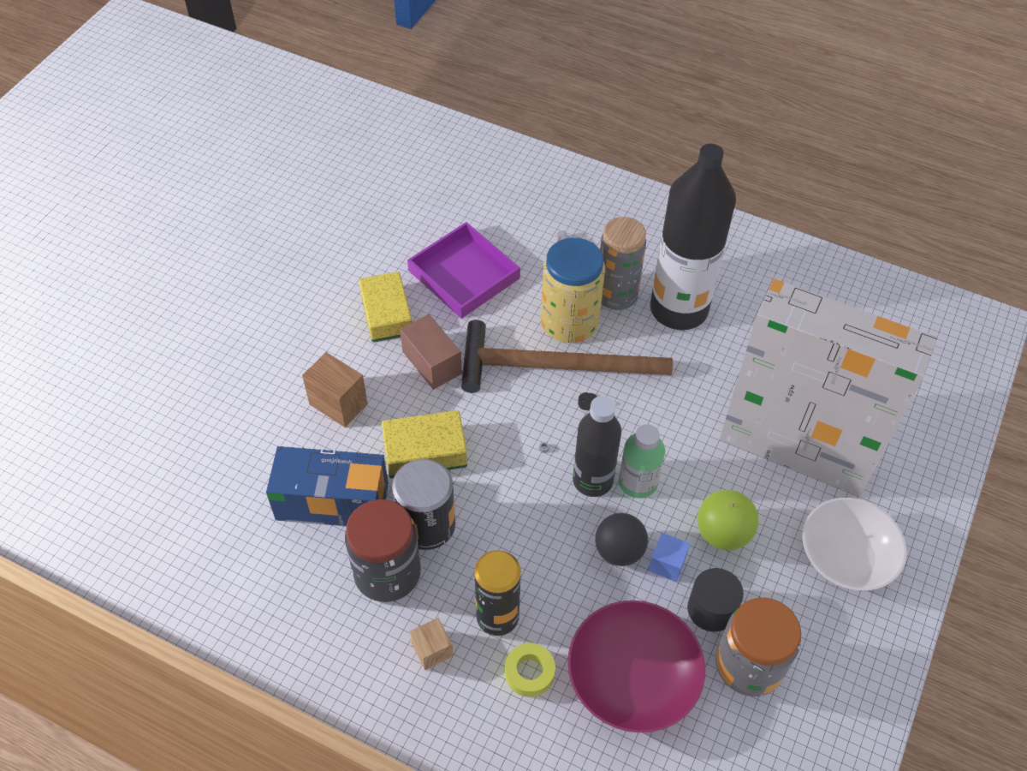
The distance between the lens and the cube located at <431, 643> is 1.34 metres.
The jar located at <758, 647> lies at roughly 1.27 metres from the camera.
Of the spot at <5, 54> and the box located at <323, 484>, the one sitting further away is the spot at <5, 54>.
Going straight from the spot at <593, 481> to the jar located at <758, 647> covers 0.31 metres.
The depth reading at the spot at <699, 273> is 1.56 metres.
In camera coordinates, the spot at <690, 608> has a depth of 1.40 metres.
